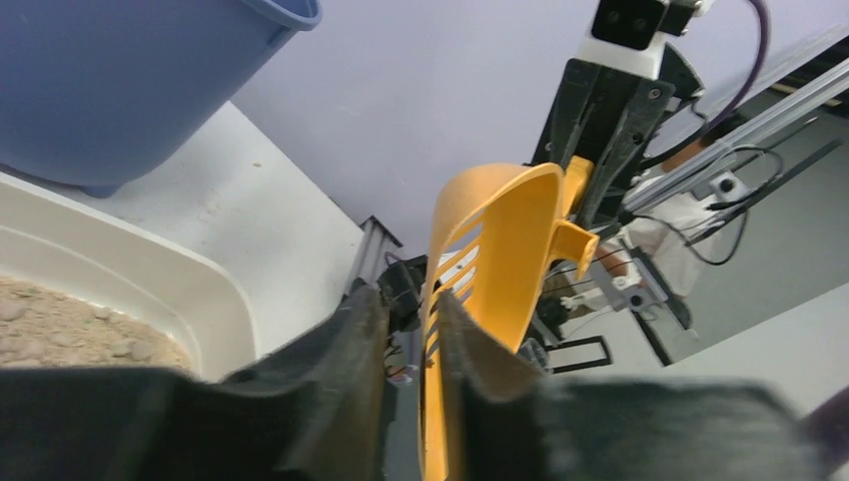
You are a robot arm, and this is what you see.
**with the bucket located at (122, 70) as reference, is the litter box located at (72, 250) up or down in the image**
Down.

**Looking at this photo, which direction (right or left) should the gripper shift to avoid the litter box located at (72, 250)?**
Right.

**with the bucket located at (122, 70) stationary, does the gripper need to move left to line up with it?**
Yes.

